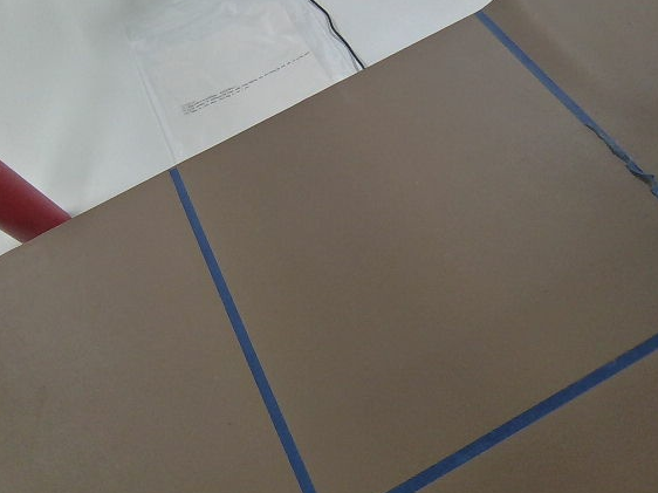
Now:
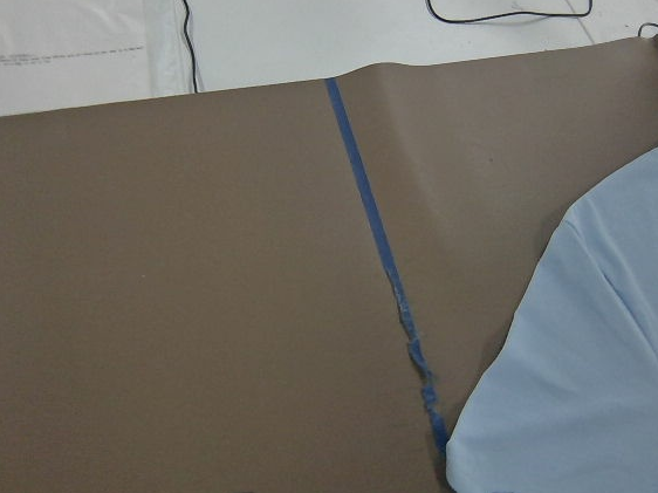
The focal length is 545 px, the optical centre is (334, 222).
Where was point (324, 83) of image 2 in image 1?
[476, 17]
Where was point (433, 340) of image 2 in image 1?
[644, 156]
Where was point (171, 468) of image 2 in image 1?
[499, 287]
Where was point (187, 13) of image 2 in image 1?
[328, 16]
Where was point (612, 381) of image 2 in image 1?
out of view
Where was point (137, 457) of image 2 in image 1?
[473, 286]
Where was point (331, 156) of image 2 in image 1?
[507, 62]
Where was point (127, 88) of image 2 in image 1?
[313, 84]
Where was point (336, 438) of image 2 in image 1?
[603, 237]
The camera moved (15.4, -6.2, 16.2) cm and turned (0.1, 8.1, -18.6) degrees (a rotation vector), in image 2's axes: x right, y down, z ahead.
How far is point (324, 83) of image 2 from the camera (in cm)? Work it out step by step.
In image 1: (476, 17)
Lens distortion: small
Corrected for the turn = (476, 17) rotated by (-0.1, -8.1, 18.6) degrees = (453, 67)
Parallax in x = 453 − 324 = 129 px
Pixels from centre = 453 − 334 = 119 px
Depth = (focal length × move right − pixels from centre × move ahead) ÷ parallax = (545 × 15.4 − 119 × 16.2) ÷ 129 = (8393 − 1927.8) ÷ 129 = 6465.2 ÷ 129 = 50.1 cm
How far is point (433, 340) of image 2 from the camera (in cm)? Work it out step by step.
In image 1: (644, 156)
Lens distortion: small
Corrected for the turn = (644, 156) rotated by (-0.1, -8.1, 18.6) degrees = (554, 245)
Parallax in x = 554 − 433 = 121 px
Pixels from centre = 554 − 334 = 220 px
Depth = (focal length × move right − pixels from centre × move ahead) ÷ parallax = (545 × 15.4 − 220 × 16.2) ÷ 121 = (8393 − 3564) ÷ 121 = 4829 ÷ 121 = 39.9 cm
